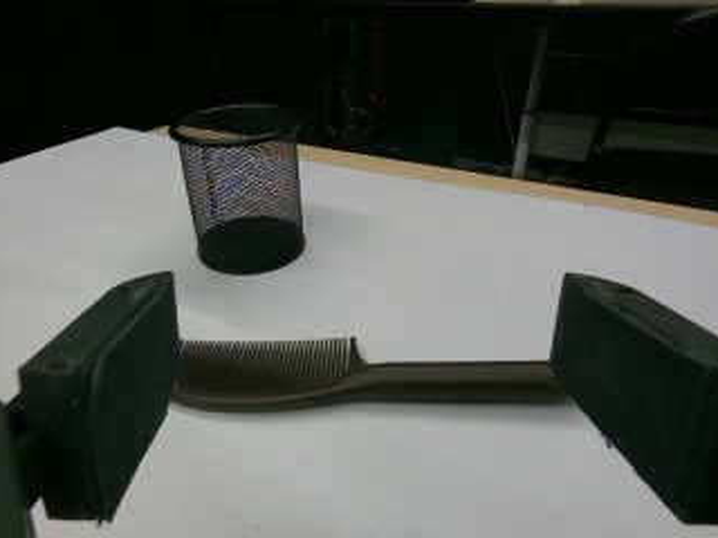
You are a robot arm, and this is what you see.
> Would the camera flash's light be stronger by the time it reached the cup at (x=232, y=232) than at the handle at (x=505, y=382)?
no
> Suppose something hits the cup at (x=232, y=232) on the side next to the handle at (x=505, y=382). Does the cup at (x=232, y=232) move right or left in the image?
left
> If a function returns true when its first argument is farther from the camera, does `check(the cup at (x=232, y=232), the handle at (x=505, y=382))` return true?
yes
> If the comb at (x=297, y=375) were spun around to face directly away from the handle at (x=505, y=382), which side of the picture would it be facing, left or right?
left
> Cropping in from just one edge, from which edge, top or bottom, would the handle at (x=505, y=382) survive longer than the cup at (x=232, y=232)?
top
